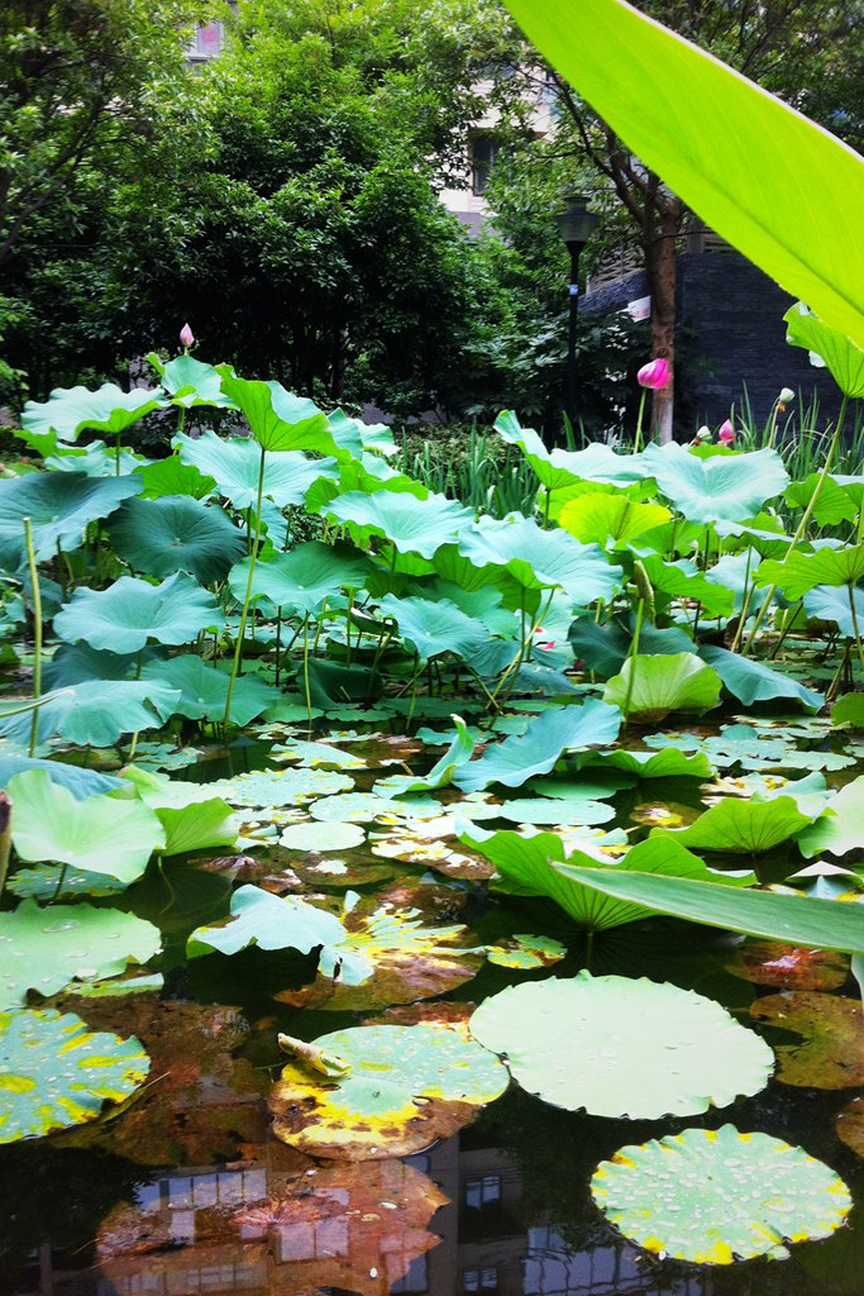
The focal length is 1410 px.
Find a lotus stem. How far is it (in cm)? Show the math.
Location: (247, 599)
Edges: (225, 737), (262, 446)
Apparent size = sqrt((262 - 225)^2 + (737 - 446)^2) = 293 px
True size: about 85.2 cm
Depth = focal length * true size / apparent size = 1410 * 85.2 / 293 = 410.0 cm
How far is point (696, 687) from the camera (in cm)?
425.3
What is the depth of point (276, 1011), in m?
3.088
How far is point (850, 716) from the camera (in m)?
4.218
